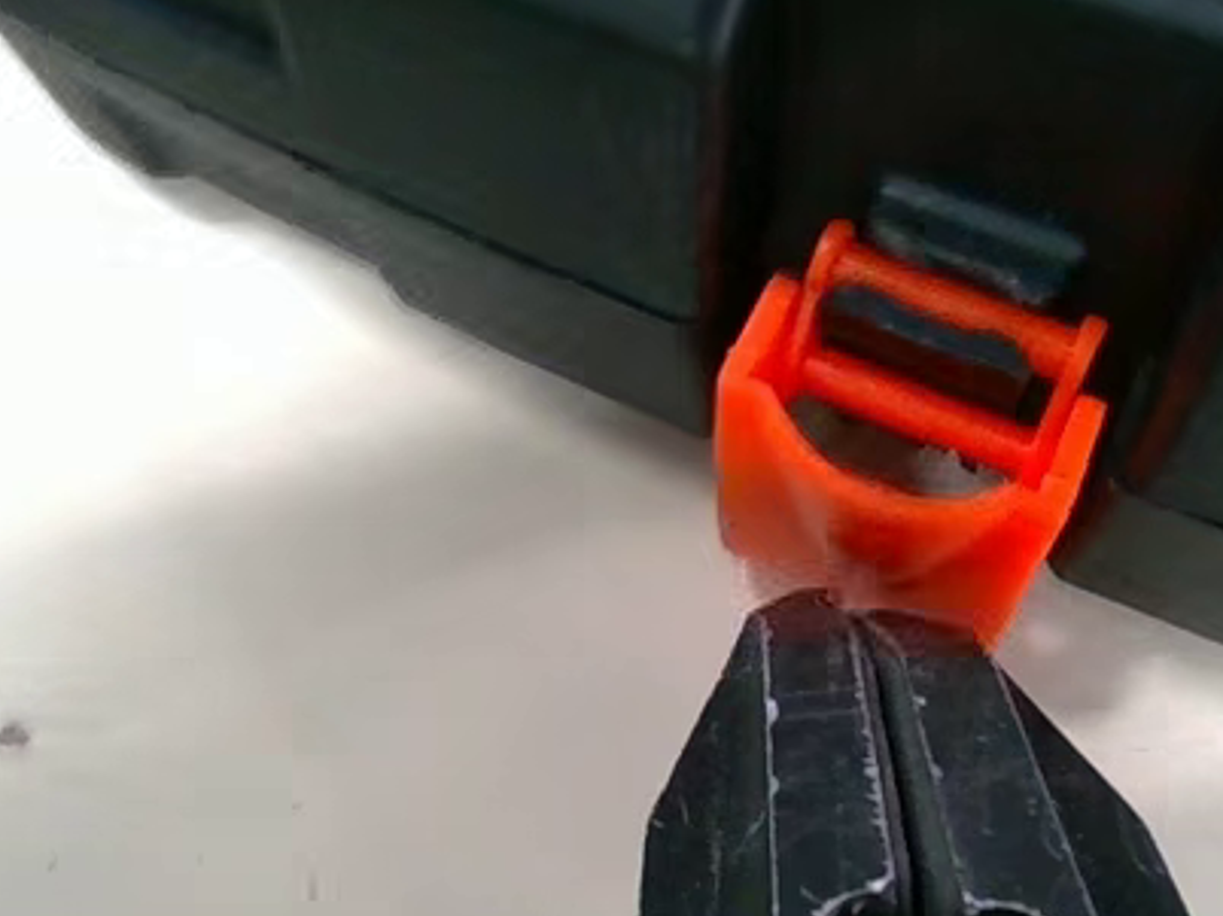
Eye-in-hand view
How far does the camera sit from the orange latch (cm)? 9
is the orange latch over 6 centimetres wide no
